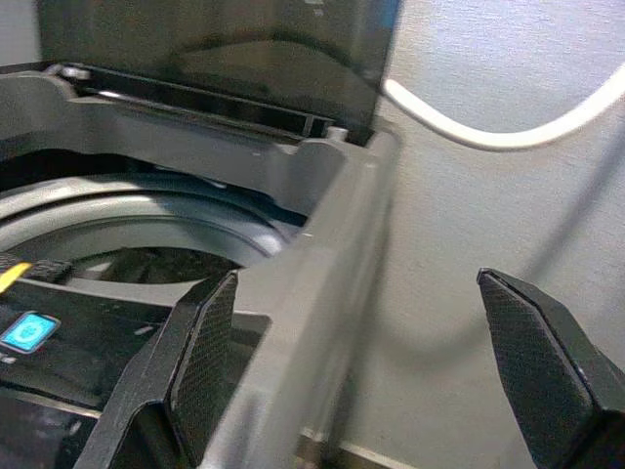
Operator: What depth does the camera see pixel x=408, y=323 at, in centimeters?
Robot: About 66.2 centimeters from the camera.
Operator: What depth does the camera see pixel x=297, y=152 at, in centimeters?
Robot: About 40.2 centimeters from the camera.
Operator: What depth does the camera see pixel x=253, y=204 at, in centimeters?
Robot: About 52.1 centimeters from the camera.
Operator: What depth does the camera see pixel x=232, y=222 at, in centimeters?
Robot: About 54.0 centimeters from the camera.
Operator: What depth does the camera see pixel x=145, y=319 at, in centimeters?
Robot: About 17.9 centimeters from the camera.
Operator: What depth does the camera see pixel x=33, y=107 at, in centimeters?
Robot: About 46.0 centimeters from the camera.
